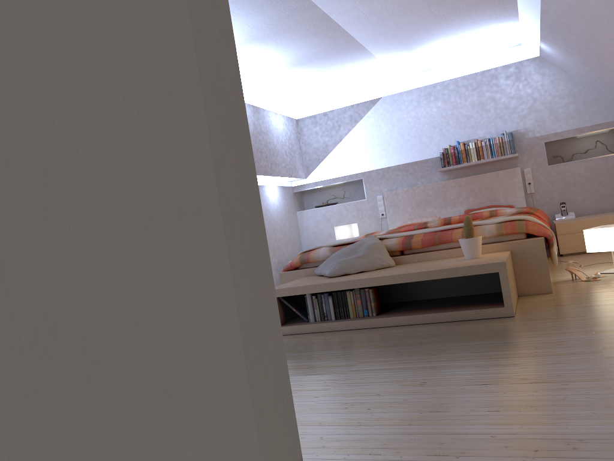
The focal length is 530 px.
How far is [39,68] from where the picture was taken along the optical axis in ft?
4.96

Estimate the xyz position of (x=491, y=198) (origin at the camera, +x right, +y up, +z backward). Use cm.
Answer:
(218, 37, -628)

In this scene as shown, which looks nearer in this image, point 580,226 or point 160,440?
point 160,440

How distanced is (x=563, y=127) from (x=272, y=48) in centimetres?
344

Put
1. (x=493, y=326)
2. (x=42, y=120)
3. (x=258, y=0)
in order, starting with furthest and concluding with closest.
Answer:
1. (x=258, y=0)
2. (x=493, y=326)
3. (x=42, y=120)

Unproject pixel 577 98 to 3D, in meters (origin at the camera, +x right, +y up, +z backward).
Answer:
(3.03, 1.48, -5.96)

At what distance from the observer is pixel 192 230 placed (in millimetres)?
1337

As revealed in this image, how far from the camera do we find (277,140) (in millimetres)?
6662

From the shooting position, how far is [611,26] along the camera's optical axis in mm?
3905

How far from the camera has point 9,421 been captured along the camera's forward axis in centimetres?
165

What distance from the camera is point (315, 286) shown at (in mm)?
3346

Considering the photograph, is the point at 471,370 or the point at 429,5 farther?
the point at 429,5

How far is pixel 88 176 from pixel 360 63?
16.0 feet

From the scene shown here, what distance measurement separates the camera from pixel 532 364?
2.02 m

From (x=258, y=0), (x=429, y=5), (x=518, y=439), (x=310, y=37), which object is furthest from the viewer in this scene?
(x=310, y=37)

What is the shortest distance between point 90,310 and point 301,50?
417cm

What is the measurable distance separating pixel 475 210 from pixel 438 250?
2.68m

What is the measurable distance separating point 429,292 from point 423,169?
3.34 meters

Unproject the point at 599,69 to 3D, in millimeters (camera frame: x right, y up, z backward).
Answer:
(2792, 1538, -5079)

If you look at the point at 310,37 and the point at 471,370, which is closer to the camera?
the point at 471,370

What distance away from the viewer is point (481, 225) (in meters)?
3.76

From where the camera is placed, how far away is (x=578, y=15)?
13.5 feet

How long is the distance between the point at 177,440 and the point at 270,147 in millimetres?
5285
